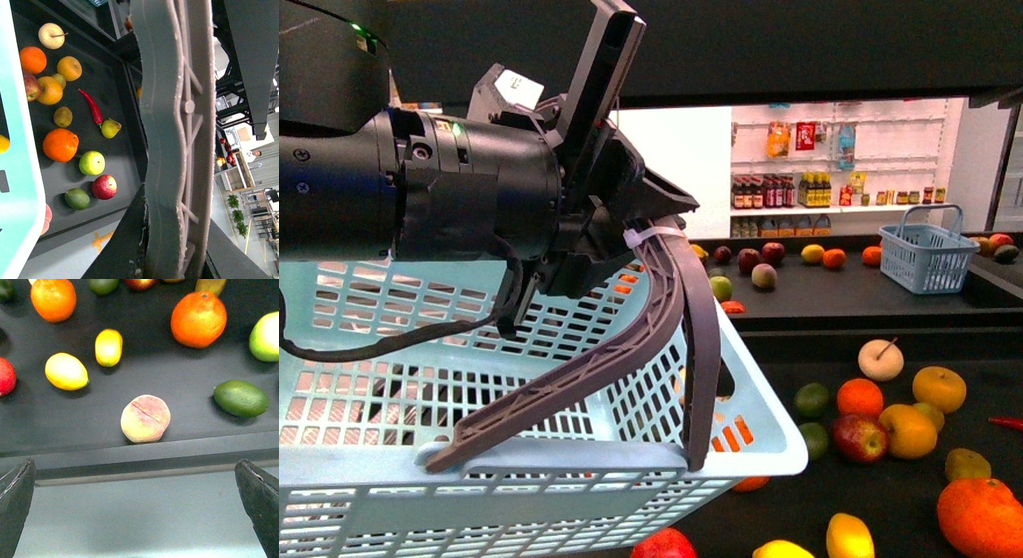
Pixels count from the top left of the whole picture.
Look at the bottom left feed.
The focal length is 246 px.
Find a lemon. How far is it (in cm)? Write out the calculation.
Pixel: (67, 371)
Opposite edges: (50, 357), (82, 388)
Span in the image = sqrt((82 - 50)^2 + (388 - 357)^2) = 45 px
Real span: about 8.3 cm
Distance from the camera = focal length * real span / span in the image = 246 * 8.3 / 45 = 45.4 cm
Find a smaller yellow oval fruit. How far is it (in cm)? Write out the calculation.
Pixel: (108, 347)
Opposite edges: (108, 329), (108, 367)
Span in the image = 367 - 329 = 38 px
Real span: about 7.6 cm
Distance from the camera = focal length * real span / span in the image = 246 * 7.6 / 38 = 49.2 cm
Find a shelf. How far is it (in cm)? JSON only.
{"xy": [175, 385], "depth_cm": 46.5}
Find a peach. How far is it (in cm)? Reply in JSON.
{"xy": [145, 419], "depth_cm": 38.9}
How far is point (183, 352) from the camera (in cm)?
49.0
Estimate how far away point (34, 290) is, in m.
0.518
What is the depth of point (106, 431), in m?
0.454
